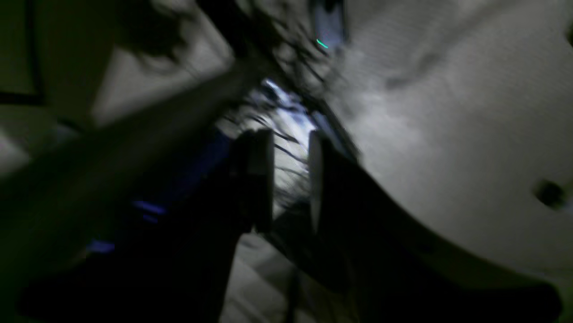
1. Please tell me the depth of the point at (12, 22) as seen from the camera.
About 32.6 cm.
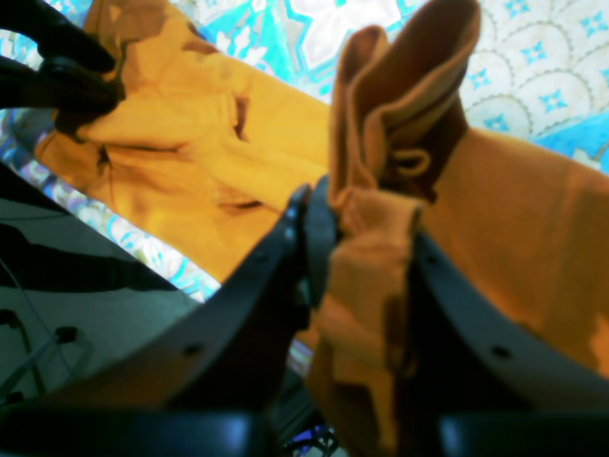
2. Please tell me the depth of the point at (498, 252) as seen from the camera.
About 14.6 cm.
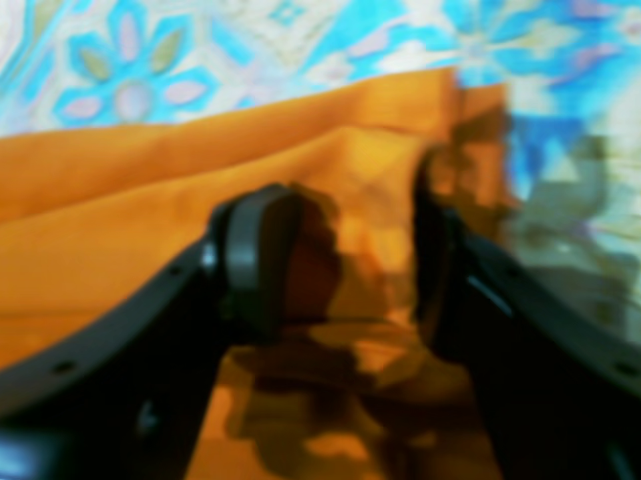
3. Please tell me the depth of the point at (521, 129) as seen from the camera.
About 11.7 cm.
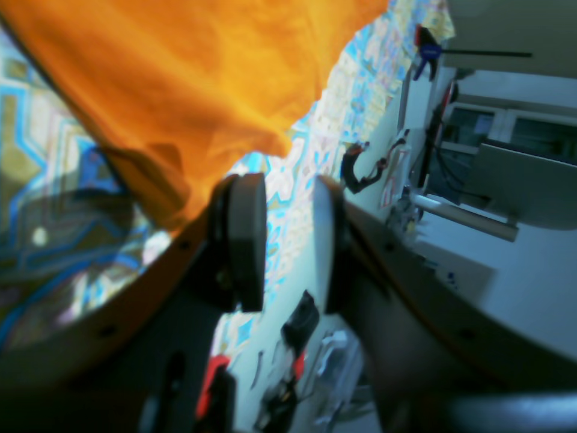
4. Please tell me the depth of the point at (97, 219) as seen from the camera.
About 15.4 cm.
